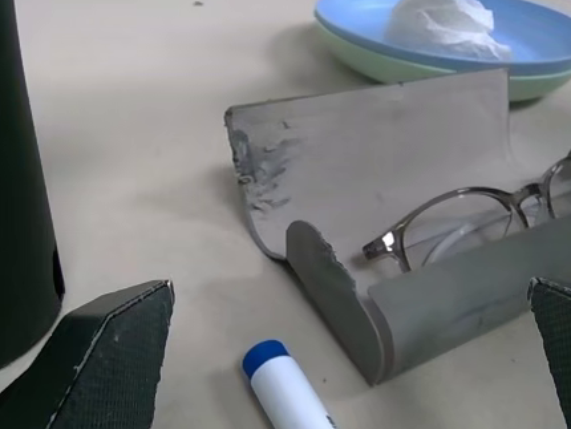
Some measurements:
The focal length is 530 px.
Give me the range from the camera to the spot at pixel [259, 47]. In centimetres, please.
approx. 37.8 centimetres
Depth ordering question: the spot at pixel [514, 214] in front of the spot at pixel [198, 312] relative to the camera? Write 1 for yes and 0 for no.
0
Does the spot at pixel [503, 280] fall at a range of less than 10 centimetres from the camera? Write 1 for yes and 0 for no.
0
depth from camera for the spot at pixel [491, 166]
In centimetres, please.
approx. 24.2 centimetres
